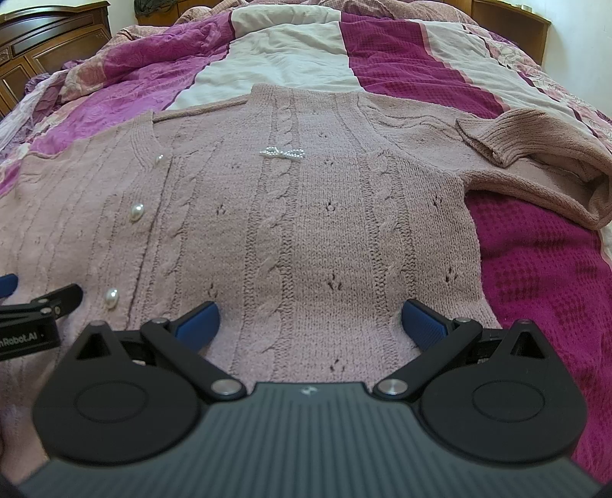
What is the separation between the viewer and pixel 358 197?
0.579 feet

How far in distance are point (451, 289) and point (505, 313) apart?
0.129 feet

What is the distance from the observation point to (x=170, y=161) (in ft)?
0.708

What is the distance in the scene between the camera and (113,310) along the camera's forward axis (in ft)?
0.441

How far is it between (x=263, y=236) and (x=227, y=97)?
10.83 inches

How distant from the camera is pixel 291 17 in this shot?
0.549 m

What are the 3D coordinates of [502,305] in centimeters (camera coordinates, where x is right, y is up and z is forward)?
(10.8, -3.9, 13.0)

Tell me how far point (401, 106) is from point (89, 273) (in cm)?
32.8

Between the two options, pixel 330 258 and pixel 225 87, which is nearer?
pixel 330 258

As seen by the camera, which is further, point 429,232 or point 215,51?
point 215,51

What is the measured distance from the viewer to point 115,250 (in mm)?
163

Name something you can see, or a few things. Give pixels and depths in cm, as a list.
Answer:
- little bead bow (282, 153): 21.4 cm

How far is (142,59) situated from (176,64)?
0.116m

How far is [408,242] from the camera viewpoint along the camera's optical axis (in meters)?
0.153

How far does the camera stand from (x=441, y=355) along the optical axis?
6.6 cm

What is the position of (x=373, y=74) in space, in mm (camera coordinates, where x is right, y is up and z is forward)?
(91, 235, 361)

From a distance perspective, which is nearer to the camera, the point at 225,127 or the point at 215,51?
the point at 225,127

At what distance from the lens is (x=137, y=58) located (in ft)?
1.760
